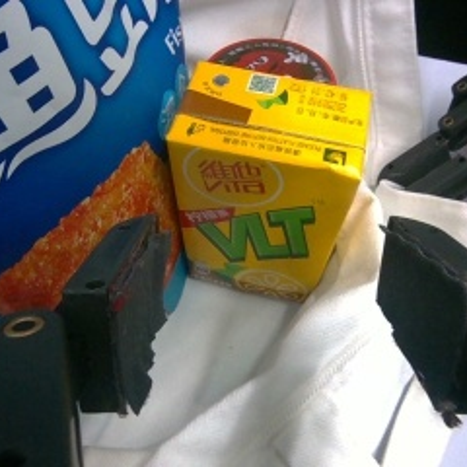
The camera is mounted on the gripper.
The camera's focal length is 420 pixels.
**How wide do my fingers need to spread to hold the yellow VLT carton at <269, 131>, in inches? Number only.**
2.4

